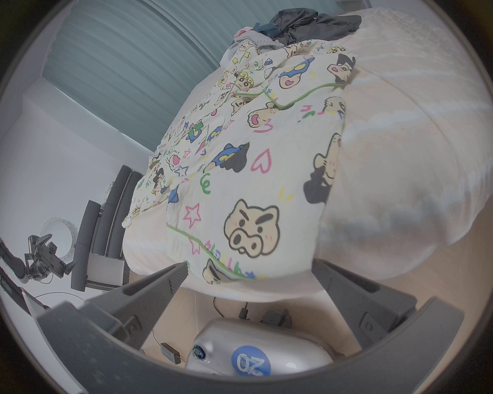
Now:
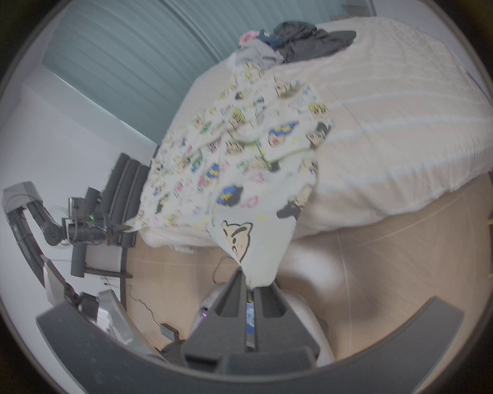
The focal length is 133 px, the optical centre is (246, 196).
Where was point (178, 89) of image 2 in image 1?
[177, 98]
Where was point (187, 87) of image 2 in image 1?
[186, 96]
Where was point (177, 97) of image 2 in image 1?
[177, 107]
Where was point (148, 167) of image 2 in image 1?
hidden
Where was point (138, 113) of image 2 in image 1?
[139, 124]
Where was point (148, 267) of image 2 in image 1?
hidden
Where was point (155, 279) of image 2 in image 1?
hidden
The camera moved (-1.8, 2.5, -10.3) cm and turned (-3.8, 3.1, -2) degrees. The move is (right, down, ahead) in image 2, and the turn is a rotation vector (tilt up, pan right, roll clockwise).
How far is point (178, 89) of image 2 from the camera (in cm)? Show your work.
Same point in image 1: (177, 98)
Lens distortion: too large to triangulate
Estimated depth ≈ 126.4 cm
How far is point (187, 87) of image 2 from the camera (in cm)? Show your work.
Same point in image 1: (186, 96)
Lens distortion: too large to triangulate
Estimated depth ≈ 126.8 cm
